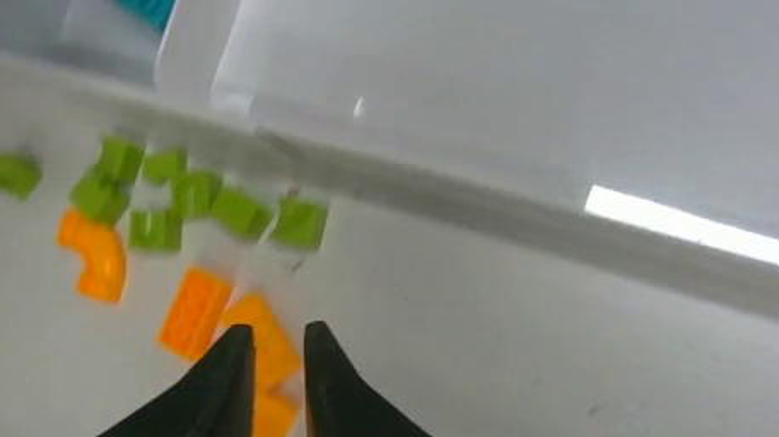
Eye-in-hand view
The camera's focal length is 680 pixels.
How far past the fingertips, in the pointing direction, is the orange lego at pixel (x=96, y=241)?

~10 cm

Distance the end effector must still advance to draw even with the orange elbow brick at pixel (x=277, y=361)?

~4 cm

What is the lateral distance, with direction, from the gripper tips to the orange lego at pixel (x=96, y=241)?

Left: 8 cm

